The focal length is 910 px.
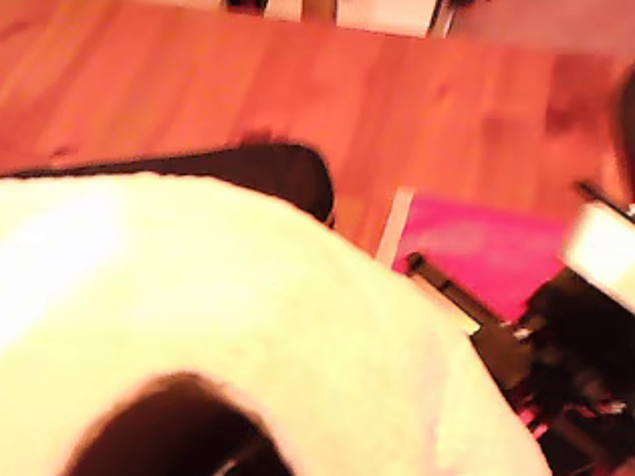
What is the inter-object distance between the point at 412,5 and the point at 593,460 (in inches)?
44.91

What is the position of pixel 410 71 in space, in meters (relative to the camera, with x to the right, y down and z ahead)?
(0.075, -0.134, 0.746)

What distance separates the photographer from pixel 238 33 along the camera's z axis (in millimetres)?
789

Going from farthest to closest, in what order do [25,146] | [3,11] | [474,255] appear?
[3,11]
[25,146]
[474,255]

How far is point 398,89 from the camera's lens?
0.733 metres

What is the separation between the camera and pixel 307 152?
2.037 feet

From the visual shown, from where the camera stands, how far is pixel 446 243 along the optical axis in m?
0.620

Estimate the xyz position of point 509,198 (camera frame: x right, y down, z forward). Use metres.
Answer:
(0.136, -0.028, 0.648)

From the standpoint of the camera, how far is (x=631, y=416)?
356mm

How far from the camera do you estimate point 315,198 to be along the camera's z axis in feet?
1.957

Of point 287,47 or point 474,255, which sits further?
point 287,47

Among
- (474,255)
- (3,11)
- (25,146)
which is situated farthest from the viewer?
(3,11)

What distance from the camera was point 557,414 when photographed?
354 millimetres

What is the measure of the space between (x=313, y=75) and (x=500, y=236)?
22.2cm

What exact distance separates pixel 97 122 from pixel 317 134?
172 millimetres

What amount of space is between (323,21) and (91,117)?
219 mm

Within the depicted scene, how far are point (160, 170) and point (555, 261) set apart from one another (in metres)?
0.271

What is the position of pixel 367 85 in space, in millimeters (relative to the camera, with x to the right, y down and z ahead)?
(40, -121, 736)

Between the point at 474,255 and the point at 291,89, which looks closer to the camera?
the point at 474,255

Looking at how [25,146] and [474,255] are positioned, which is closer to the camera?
[474,255]

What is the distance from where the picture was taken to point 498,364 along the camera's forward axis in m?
0.359

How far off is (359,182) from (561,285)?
30.9 centimetres

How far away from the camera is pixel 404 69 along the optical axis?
0.748 meters
